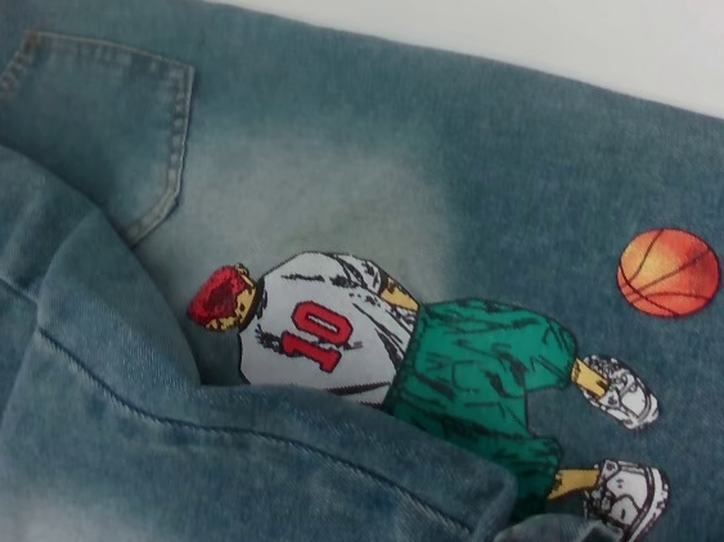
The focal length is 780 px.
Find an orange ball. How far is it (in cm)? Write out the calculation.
Position in the image: (668, 266)
Edges: (668, 229), (668, 316)
Size in pixels = 316 − 229 = 87 px
Real size ≈ 2.6 cm
Distance = focal length × real size / size in pixels = 780 × 2.6 / 87 = 23.3 cm
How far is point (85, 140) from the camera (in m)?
0.361
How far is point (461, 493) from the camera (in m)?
0.215
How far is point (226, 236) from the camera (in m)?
0.305
